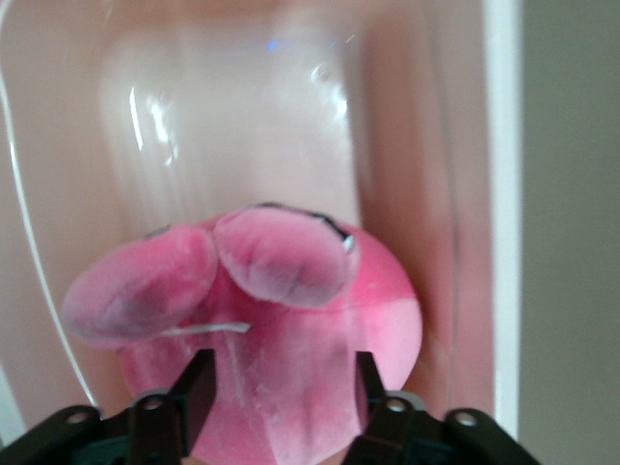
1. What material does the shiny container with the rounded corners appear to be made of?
The container appears to be made of plastic.
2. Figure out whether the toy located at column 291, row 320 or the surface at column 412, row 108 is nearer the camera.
The toy located at column 291, row 320.
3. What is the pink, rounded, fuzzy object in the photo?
It is a plush toy.
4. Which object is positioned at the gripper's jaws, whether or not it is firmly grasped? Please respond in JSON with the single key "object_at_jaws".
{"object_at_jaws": "pink plush toy"}
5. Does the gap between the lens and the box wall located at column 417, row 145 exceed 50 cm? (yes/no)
No.
